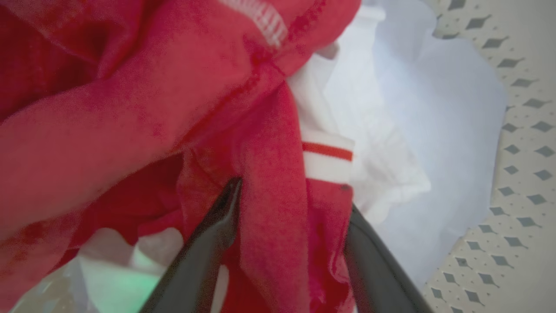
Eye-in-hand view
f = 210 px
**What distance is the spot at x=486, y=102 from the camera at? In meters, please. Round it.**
It's roughly 0.11 m from the lens.

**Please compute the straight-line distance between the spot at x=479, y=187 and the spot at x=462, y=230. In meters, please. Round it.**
It comes to 0.03 m.

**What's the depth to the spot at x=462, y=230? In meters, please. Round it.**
The depth is 0.13 m.

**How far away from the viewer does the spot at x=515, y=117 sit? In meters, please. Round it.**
About 0.11 m from the camera.

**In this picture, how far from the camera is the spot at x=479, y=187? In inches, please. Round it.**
Approximately 5 in.

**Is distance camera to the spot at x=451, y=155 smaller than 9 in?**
yes

